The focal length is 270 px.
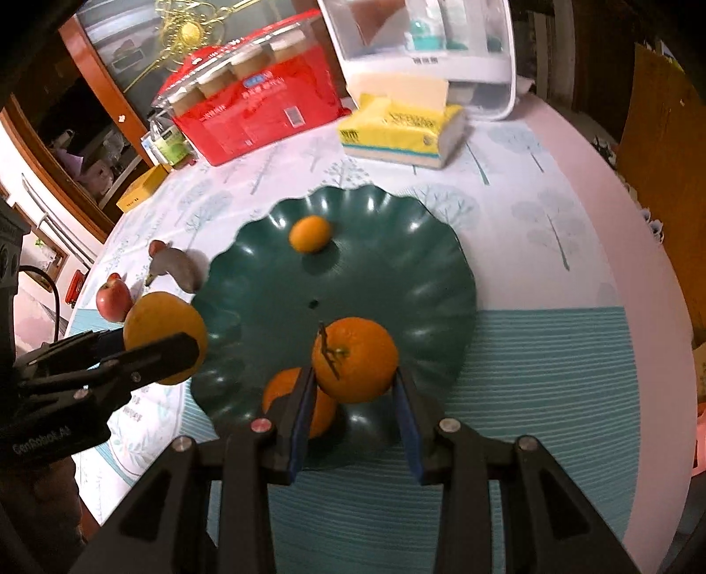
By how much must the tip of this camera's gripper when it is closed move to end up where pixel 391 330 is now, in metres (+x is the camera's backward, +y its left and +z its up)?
(-0.053, -0.024, 0.018)

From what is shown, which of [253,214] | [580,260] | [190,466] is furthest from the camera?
[253,214]

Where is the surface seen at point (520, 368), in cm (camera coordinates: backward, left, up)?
(-15.2, -11.2, -4.4)

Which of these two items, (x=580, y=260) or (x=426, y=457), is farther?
(x=580, y=260)

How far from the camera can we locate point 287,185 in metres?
0.32

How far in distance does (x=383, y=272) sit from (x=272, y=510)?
0.20 meters

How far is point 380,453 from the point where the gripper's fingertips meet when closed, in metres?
0.07

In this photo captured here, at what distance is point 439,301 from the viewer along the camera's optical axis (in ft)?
0.57

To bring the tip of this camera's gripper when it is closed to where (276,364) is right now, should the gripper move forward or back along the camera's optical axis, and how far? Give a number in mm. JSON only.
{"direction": "forward", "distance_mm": 66}

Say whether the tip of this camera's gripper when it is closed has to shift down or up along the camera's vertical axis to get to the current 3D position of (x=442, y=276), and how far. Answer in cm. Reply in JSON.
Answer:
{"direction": "up", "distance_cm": 5.5}

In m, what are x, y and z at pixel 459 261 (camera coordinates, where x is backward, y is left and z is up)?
(-0.175, -0.073, 0.029)

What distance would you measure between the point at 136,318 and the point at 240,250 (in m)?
0.16

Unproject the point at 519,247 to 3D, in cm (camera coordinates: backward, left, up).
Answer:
(-19.3, -14.0, 4.8)

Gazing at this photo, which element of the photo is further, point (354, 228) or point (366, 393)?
point (354, 228)

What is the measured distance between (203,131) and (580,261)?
0.57 meters

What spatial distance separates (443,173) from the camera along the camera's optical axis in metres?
0.26

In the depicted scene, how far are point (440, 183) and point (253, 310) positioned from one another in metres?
0.22

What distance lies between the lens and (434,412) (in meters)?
0.09

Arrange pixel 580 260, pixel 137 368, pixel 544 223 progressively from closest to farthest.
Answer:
pixel 137 368
pixel 580 260
pixel 544 223

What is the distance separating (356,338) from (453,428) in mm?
52

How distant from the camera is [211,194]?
38.3cm

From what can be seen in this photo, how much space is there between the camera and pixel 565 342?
0.15 m

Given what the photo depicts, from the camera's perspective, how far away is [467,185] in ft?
0.79

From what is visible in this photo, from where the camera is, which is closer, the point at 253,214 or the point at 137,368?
the point at 137,368

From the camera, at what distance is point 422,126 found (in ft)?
0.75

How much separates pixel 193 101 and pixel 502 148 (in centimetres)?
48.6

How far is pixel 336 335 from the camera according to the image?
0.362ft
